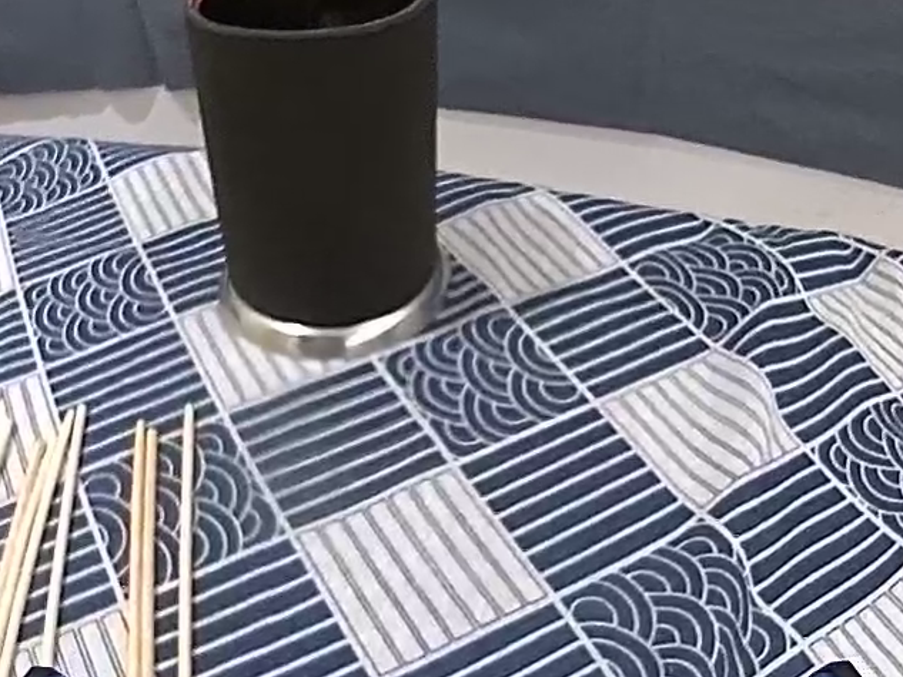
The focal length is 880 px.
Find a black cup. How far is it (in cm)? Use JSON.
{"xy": [315, 56], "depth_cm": 30.6}
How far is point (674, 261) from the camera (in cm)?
45.8
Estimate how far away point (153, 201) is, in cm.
50.2
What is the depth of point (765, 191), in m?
0.50
